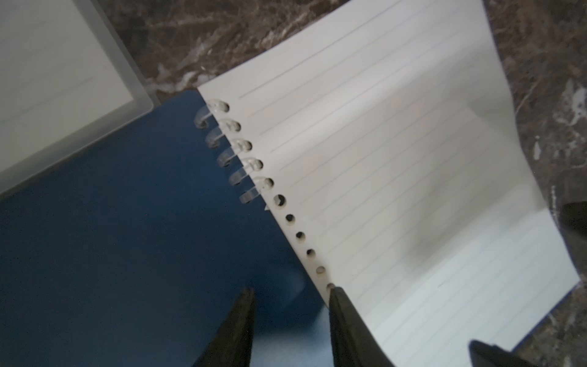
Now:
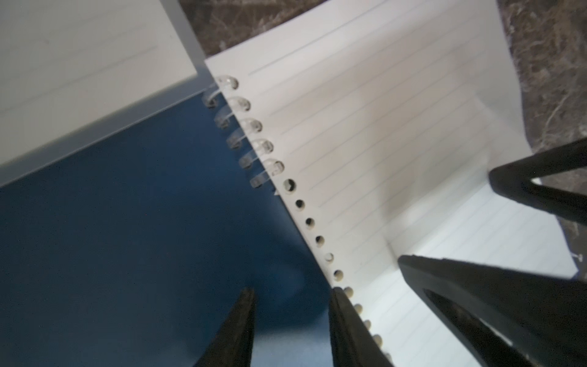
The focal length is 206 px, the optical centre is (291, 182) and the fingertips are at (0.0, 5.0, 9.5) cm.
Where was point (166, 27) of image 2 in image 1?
[100, 57]
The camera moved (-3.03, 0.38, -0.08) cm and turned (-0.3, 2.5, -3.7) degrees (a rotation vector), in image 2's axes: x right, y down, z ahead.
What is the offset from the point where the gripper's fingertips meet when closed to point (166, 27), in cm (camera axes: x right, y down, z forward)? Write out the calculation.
Match in image 1: (100, 57)
Lens distortion: small
With the camera's turn undone = (100, 57) rotated by (0.3, -2.5, 3.7) degrees = (91, 37)
Disparity in x = 91 - 166 = -75 px
Pixels from centre = 91 - 291 = -200 px
Depth = (focal length * move right - pixels from centre * move ahead) / disparity = (206 * (-3.03) - (-200) * (-0.08)) / (-75) = (-624.18 - 16) / (-75) = -640.18 / (-75) = 8.5 cm
Right of the camera ≈ -5.2 cm
Down from the camera ≈ -6.0 cm
Offset = (right, down, depth) - fingertips = (-5.2, -6.0, 8.5) - (0.0, 5.0, 9.5) = (-5.2, -11.0, -1.0) cm
Would the fingertips close on that exact spot? no
